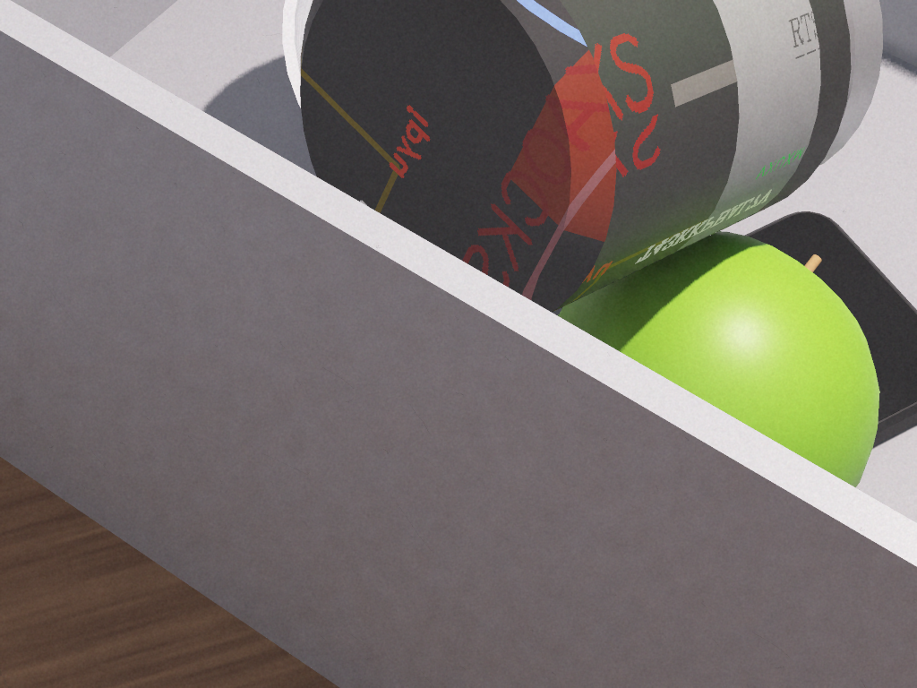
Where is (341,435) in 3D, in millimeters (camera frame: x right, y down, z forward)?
(-23, 18, 454)

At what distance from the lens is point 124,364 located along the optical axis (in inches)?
19.56

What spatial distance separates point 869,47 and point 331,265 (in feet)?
0.496

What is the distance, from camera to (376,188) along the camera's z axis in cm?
47.3

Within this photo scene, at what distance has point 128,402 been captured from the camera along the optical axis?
0.509 m

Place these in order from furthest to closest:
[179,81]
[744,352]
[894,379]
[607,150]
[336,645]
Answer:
[179,81] → [894,379] → [336,645] → [744,352] → [607,150]

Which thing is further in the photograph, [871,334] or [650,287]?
[871,334]

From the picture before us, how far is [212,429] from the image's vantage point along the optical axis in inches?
19.30

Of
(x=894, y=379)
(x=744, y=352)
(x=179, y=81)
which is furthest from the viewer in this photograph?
(x=179, y=81)

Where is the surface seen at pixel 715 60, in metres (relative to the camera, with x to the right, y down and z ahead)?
(0.051, -0.056, 0.456)

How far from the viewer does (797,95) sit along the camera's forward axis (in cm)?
47.8

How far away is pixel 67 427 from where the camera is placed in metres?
0.541

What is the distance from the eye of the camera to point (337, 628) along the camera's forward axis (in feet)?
1.700

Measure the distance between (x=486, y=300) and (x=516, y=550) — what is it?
0.218 feet

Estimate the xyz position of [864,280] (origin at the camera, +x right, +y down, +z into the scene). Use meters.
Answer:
(0.105, -0.016, 0.600)

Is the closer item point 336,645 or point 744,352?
point 744,352

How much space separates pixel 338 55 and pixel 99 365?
0.298ft

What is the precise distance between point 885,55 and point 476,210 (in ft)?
0.800

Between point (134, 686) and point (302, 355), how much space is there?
0.438 feet

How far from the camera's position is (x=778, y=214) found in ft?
2.051

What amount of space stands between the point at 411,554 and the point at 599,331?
7.0 centimetres

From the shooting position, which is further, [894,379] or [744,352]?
[894,379]

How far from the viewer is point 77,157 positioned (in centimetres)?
44.7
